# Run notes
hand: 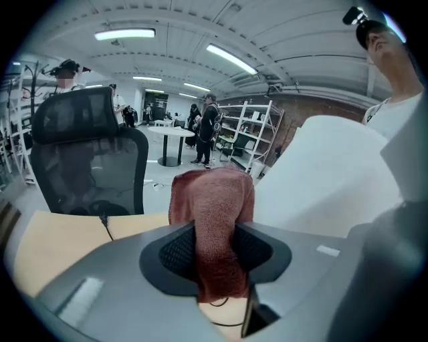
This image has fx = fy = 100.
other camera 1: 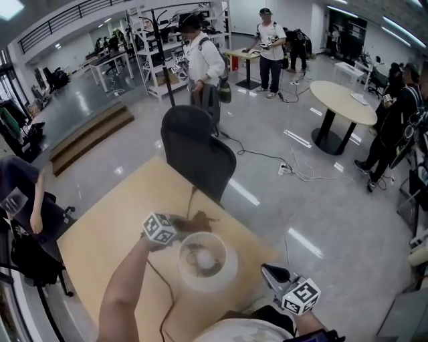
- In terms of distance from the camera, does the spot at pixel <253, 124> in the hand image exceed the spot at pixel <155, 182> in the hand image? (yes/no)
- yes
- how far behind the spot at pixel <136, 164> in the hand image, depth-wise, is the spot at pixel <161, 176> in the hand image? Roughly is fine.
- roughly 1.4 meters
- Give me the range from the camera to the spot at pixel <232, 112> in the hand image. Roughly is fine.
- roughly 4.3 meters
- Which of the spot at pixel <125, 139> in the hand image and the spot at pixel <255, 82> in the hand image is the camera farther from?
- the spot at pixel <255, 82> in the hand image
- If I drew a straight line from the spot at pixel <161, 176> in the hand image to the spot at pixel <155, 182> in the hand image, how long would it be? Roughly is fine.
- roughly 0.2 meters
